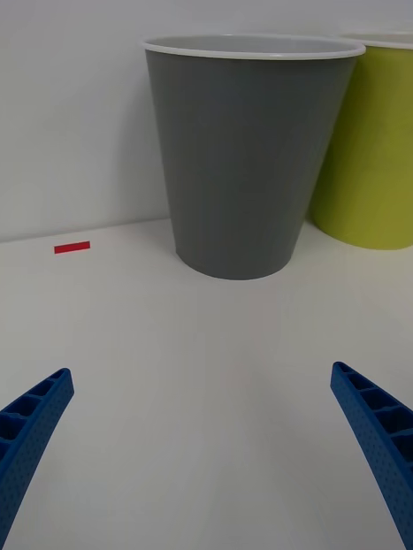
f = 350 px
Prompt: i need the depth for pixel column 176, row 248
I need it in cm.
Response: Roughly 45.0cm from the viewpoint.

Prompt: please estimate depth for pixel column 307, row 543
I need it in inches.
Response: Estimated at 8.1in.

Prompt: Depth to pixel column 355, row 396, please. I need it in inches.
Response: It's about 4.5in away.

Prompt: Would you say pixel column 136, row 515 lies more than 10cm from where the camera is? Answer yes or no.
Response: yes

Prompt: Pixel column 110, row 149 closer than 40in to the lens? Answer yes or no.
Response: yes

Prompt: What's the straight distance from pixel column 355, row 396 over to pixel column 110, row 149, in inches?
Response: My estimate is 16.8in.

